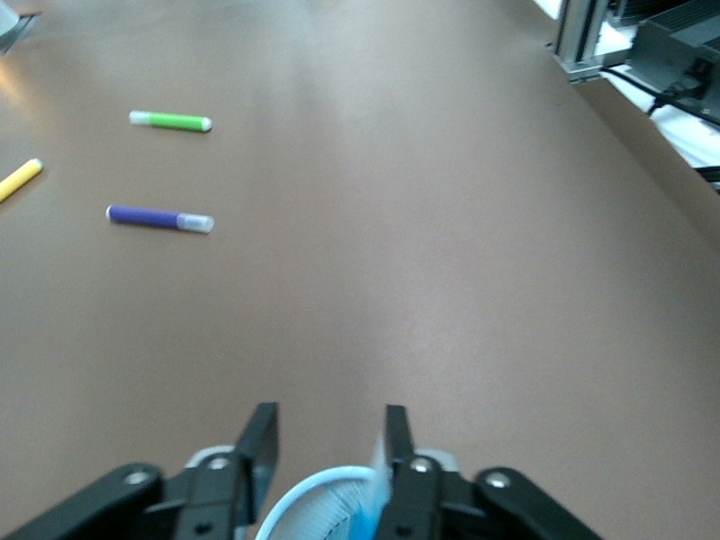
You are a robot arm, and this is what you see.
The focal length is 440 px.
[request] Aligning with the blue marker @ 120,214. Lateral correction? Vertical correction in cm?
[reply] left 25.1 cm, up 8.6 cm
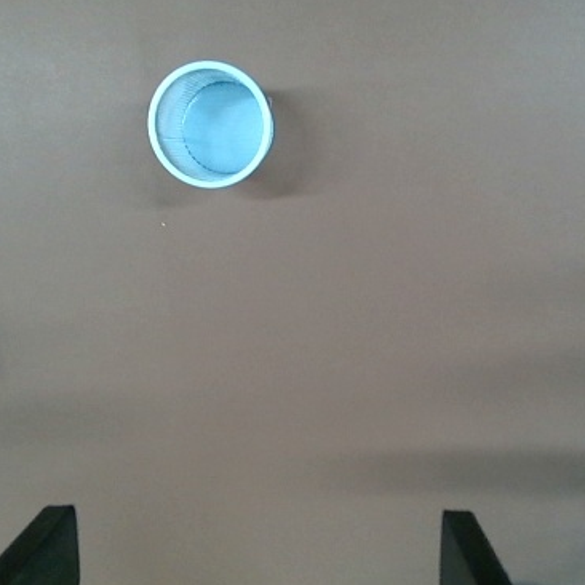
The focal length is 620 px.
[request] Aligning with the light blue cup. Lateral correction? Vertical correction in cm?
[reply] left 7.0 cm, up 17.6 cm
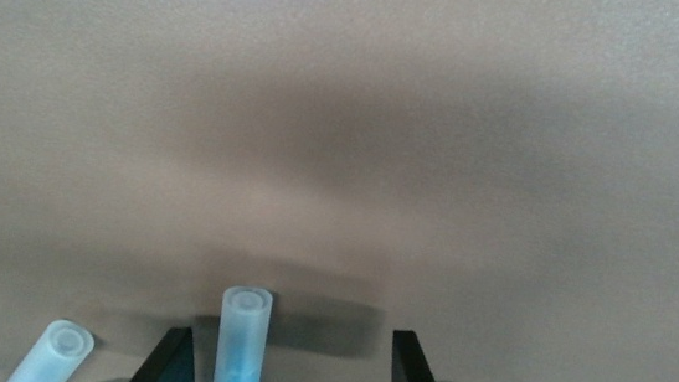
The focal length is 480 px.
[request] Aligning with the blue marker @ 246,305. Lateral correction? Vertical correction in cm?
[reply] left 1.5 cm, up 2.2 cm
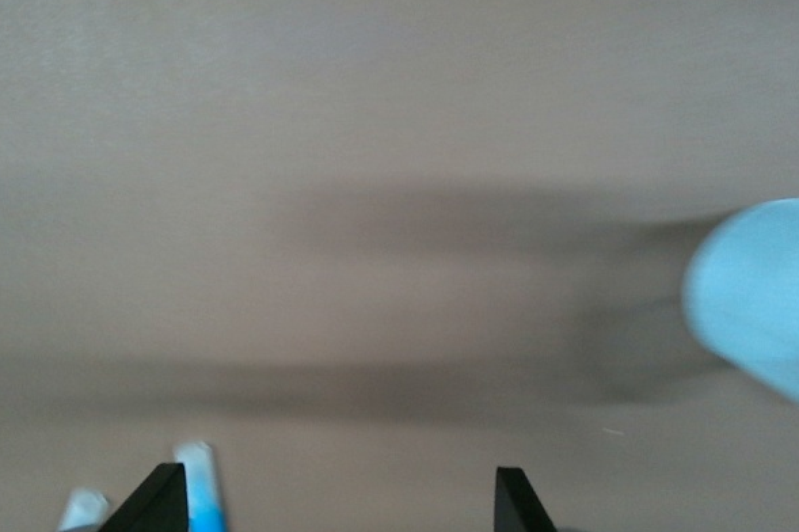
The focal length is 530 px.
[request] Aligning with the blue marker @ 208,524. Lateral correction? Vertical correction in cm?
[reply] left 7.7 cm, down 7.2 cm
